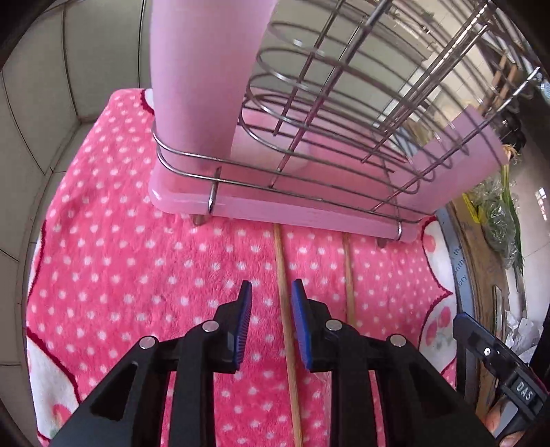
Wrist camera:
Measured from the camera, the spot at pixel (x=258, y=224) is 177 mm away.
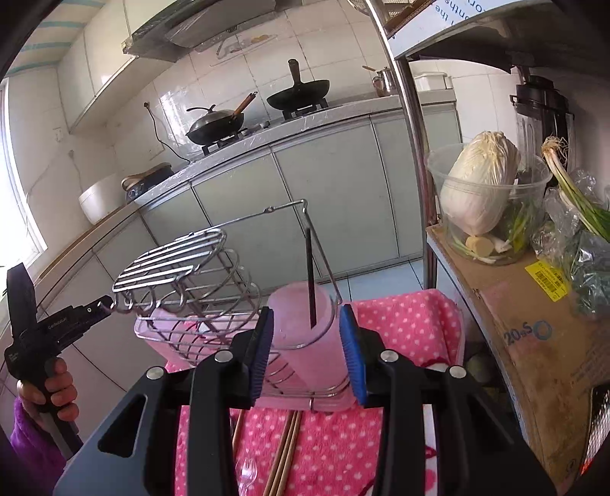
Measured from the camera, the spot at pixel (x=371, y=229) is 998 mm away.
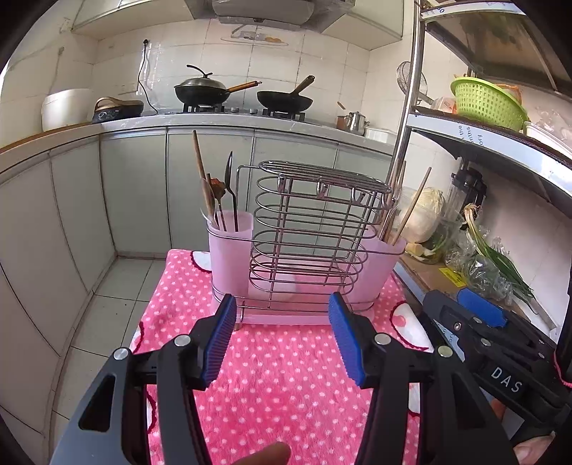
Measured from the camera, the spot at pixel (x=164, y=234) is 1027 mm away.
